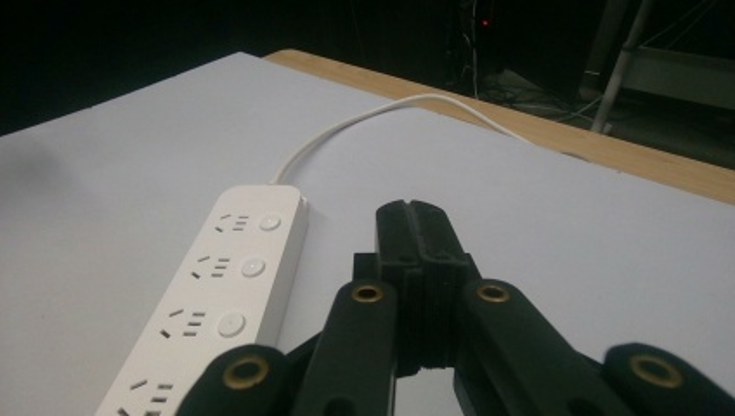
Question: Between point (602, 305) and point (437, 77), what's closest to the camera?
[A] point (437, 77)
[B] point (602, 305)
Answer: B

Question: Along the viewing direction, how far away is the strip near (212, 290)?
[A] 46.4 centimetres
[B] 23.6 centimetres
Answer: B

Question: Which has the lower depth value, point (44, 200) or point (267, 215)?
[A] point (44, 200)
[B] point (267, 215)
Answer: B

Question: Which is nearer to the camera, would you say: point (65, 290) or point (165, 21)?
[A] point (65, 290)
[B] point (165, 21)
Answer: A

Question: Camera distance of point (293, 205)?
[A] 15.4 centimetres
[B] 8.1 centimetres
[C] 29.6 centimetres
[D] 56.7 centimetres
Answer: C

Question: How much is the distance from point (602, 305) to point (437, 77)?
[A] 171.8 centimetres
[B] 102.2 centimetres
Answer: A

